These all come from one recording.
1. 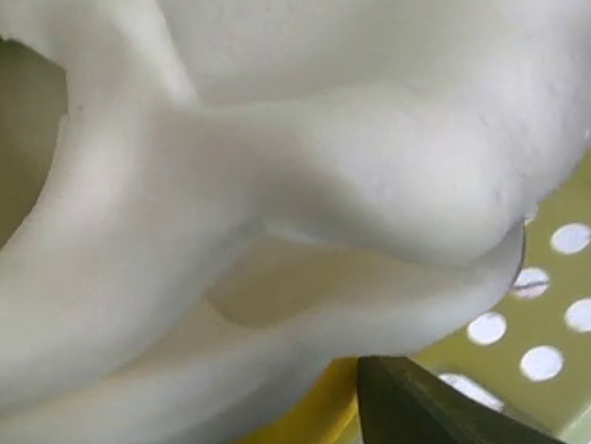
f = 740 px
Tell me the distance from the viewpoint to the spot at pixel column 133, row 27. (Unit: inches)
3.1 in.
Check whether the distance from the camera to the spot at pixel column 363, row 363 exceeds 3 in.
Yes.
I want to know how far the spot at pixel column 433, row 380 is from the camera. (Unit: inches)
4.7 in.
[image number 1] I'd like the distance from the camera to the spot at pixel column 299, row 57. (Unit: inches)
3.4 in.
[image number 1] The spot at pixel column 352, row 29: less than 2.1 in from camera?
No.
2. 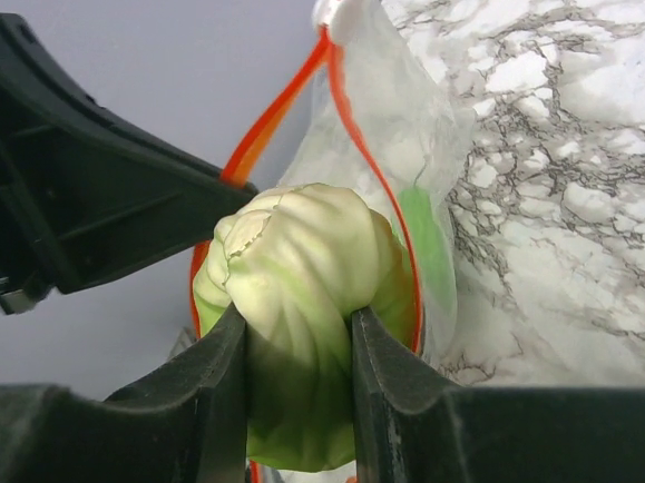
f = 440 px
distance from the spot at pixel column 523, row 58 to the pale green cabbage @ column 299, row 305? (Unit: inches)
14.8 in.
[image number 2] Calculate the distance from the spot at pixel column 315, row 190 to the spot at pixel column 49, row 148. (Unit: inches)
4.0 in.
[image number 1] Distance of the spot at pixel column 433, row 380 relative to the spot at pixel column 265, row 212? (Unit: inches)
2.2 in.
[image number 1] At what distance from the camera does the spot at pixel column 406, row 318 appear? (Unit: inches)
3.6 in.
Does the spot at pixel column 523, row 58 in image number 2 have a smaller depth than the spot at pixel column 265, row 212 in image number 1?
No.
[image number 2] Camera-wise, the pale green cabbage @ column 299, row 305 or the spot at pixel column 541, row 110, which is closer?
The pale green cabbage @ column 299, row 305.
